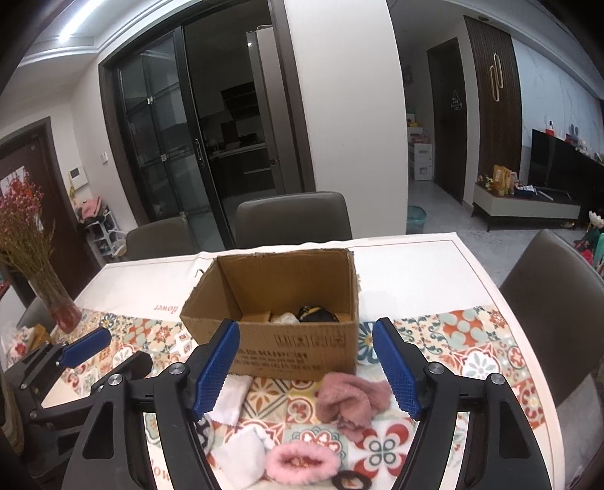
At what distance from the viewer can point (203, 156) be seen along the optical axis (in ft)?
4.585

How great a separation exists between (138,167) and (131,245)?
1.170m

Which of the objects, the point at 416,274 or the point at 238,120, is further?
the point at 238,120

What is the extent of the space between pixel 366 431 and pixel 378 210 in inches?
54.58

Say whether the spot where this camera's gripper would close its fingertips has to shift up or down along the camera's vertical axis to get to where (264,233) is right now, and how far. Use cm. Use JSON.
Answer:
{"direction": "up", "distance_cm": 12.2}

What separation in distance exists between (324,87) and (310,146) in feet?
1.238

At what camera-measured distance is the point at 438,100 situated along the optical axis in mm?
2302

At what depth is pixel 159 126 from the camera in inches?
50.10

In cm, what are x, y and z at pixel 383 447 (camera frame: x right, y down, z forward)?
(10.4, 25.3, 22.3)

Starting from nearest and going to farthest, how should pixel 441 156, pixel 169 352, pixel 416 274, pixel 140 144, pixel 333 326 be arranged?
1. pixel 333 326
2. pixel 169 352
3. pixel 416 274
4. pixel 140 144
5. pixel 441 156

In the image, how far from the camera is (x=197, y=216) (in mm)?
1741

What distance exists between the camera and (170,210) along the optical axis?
171.0cm

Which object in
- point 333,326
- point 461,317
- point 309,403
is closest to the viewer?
point 333,326

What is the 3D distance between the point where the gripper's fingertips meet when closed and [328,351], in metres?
0.157

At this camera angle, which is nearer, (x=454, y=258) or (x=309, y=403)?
(x=309, y=403)

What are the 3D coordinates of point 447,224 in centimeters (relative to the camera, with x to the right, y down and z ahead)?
(144.2, -36.4, 204.2)

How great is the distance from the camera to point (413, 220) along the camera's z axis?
167.9 cm

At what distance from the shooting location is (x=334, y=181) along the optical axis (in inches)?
54.17

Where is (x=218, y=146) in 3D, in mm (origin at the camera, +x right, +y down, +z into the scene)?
(-1426, -1848, 3298)

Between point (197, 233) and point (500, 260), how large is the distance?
8.556ft

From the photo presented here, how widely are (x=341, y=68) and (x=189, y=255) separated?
1226 mm

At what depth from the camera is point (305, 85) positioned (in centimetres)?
104.1

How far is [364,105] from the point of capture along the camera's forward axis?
108.0 centimetres

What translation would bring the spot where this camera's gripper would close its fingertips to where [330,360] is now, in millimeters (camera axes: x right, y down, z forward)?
(31, 92, 147)

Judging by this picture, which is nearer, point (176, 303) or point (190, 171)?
point (176, 303)

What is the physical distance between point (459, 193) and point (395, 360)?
10.152ft

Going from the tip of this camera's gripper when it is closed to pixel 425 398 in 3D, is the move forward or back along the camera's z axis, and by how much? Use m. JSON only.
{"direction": "back", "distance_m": 0.067}
